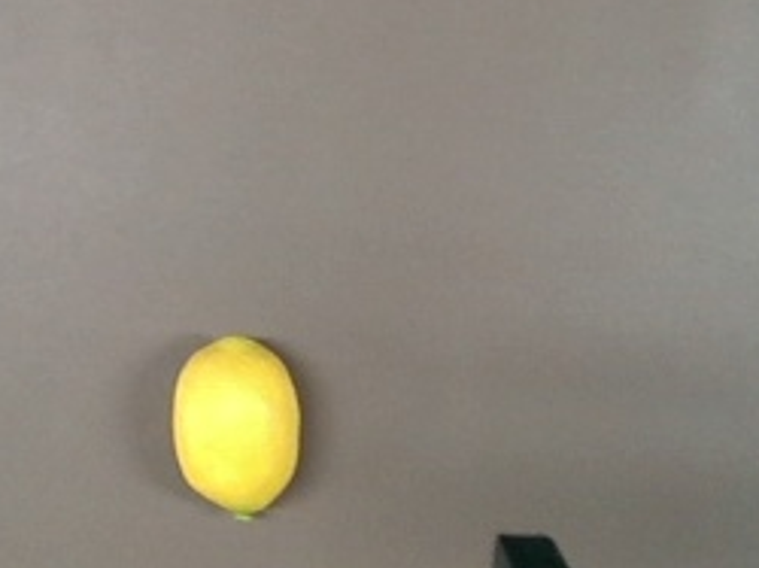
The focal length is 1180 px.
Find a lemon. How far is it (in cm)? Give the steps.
Location: (238, 420)
Edges: (236, 335), (236, 514)
Size in pixels = 514 - 335 = 179 px
Physical size: about 8.7 cm
Distance = focal length * physical size / size in pixels = 1180 * 8.7 / 179 = 57.4 cm
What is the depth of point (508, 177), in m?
0.628
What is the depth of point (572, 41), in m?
0.633
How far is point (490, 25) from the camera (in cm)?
63.5
